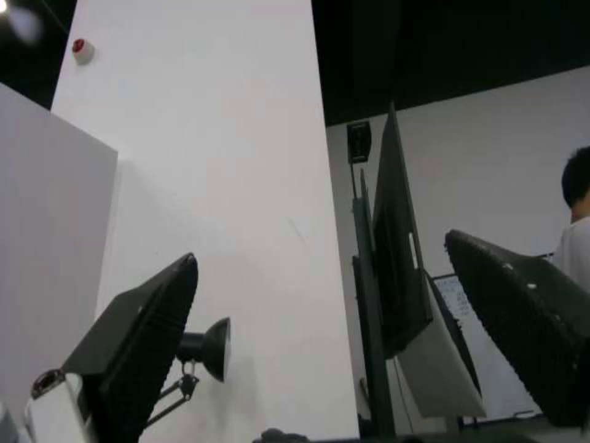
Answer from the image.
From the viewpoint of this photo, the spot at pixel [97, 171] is 1051 mm away.
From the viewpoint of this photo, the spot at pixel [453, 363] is 1643 mm away.
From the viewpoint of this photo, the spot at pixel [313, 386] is 864 mm away.
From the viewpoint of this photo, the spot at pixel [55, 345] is 880 mm away.
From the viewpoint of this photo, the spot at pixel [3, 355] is 753 mm away.
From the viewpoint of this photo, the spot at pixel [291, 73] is 1141 mm away.
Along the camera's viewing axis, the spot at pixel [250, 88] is 1155 mm out.
